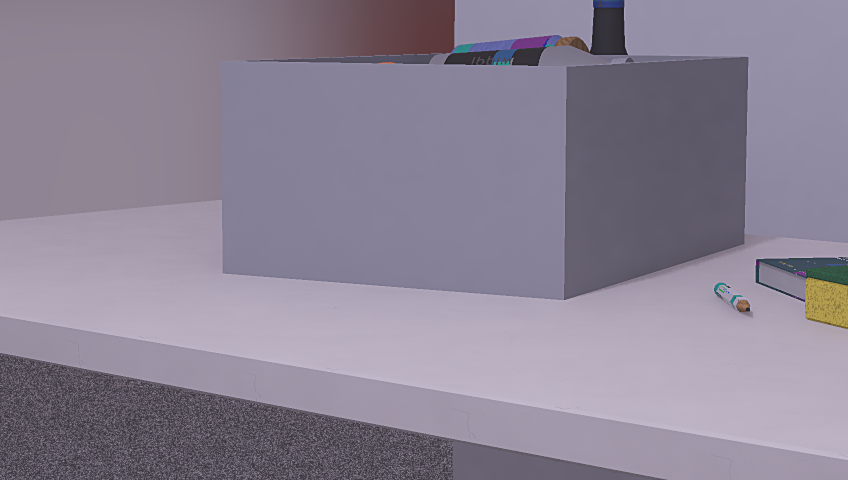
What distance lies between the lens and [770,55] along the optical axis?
216.9cm

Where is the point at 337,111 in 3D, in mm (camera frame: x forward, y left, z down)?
(1487, 67, -99)

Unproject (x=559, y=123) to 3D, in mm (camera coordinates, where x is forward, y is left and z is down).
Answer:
(1399, -98, -84)

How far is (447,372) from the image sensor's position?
1126 millimetres

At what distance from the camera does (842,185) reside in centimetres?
212.4

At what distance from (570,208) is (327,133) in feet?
0.68

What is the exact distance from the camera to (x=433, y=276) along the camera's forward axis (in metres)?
1.46

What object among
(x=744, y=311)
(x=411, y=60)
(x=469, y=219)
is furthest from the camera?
(x=411, y=60)

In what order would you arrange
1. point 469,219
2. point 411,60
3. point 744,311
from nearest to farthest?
point 744,311 → point 469,219 → point 411,60

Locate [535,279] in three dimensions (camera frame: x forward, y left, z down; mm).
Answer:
(1421, -82, 29)

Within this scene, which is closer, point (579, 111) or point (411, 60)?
point (579, 111)

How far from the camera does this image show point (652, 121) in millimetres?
1545

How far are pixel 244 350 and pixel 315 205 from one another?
1.058 ft

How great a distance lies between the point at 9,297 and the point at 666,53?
105.9 centimetres

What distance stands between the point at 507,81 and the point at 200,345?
33.8 centimetres

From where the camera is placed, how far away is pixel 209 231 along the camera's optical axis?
1.85m

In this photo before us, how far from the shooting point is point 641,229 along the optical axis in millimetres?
1537

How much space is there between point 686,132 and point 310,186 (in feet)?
1.08

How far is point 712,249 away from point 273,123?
42.0cm

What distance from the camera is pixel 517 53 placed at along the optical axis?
1.62m

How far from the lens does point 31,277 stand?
152.7 centimetres

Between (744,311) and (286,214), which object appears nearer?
(744,311)

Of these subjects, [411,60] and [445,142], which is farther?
[411,60]
